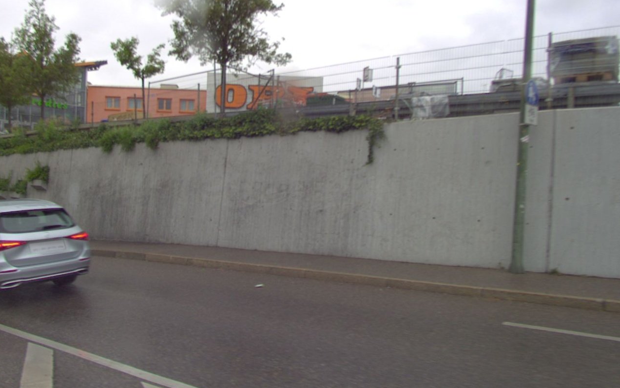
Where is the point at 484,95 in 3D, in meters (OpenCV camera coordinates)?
(3.14, -1.73, 9.35)

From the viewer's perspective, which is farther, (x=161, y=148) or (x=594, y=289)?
(x=161, y=148)

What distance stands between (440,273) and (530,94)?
3.41 m

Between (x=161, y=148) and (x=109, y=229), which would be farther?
(x=161, y=148)

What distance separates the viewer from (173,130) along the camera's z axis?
12.7 meters

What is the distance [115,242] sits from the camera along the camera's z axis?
20.5 feet

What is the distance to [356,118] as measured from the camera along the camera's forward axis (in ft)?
32.2

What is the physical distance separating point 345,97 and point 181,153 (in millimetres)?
4408

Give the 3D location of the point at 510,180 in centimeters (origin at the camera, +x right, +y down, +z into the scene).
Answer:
(320, -22, 838)

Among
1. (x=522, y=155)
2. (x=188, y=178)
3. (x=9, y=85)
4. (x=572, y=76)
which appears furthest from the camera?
(x=9, y=85)

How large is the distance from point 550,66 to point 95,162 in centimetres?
1209

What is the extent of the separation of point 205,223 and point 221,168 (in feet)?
4.46

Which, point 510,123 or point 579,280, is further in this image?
point 510,123

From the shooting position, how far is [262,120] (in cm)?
1115

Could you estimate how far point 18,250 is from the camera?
5.46m

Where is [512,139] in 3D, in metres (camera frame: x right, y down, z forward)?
(3.18, -0.84, 8.25)

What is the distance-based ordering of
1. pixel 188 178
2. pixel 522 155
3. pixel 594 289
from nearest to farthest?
pixel 594 289 → pixel 522 155 → pixel 188 178

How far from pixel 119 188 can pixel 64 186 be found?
2.94 m

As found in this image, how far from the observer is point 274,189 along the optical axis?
10721mm

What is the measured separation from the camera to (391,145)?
9.46 m

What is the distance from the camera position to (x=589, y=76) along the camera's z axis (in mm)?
8724

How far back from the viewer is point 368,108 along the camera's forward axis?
10545mm

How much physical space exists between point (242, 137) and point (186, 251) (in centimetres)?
289
